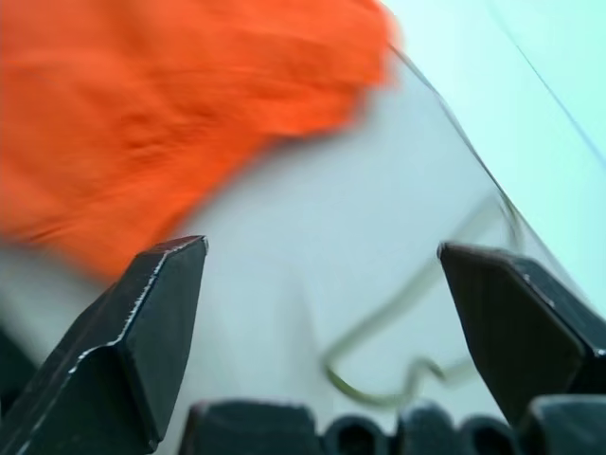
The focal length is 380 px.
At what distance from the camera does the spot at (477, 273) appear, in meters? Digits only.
0.083

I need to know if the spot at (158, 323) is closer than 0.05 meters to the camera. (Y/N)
N.

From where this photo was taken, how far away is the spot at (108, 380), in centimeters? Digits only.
5.8

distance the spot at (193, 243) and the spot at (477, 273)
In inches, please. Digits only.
2.6

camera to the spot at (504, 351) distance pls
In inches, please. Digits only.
2.9

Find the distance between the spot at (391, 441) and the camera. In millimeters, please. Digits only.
61

